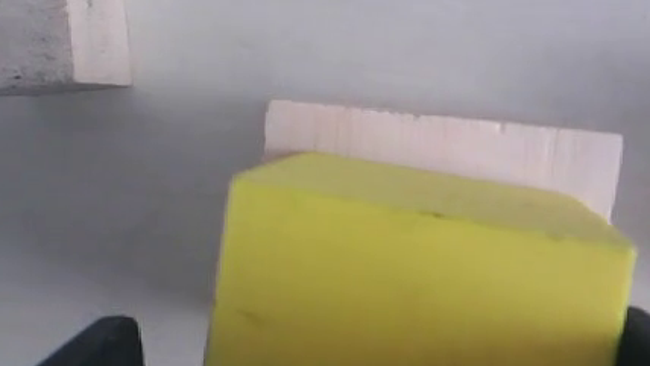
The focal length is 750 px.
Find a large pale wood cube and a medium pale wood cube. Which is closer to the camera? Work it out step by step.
Large pale wood cube: at (35, 20), depth ~ 21.8 cm
Medium pale wood cube: at (574, 164), depth ~ 16.3 cm
Depths: 16.3 < 21.8
Closer to the camera: medium pale wood cube
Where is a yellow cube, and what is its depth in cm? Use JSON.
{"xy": [416, 325], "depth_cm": 10.9}
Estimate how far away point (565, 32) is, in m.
0.24
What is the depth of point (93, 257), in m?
0.27
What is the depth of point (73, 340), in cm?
10.7
